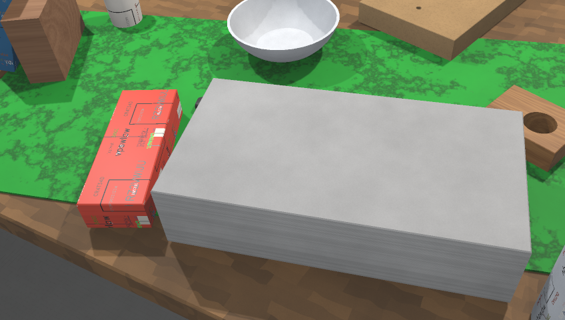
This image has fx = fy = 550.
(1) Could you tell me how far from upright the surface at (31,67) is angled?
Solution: 0 degrees
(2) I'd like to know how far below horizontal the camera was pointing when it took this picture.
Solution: 45 degrees
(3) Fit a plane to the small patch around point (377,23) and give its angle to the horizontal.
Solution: 90 degrees
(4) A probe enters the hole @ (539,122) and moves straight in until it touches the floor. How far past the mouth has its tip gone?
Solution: 1.9 centimeters
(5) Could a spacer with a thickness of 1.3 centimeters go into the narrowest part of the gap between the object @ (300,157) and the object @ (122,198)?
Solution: yep
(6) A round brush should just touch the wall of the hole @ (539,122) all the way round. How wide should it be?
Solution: 2.8 centimeters
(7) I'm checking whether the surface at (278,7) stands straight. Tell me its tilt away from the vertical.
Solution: 34 degrees
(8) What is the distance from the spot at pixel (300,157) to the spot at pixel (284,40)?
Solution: 24.7 centimeters
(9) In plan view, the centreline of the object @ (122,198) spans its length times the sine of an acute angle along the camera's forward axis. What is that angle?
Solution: 87 degrees
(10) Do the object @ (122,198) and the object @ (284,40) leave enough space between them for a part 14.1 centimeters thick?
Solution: nope
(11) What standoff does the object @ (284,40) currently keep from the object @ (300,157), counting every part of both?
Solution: 8.1 centimeters
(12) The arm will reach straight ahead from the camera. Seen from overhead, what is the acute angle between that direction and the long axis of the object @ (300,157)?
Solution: 72 degrees
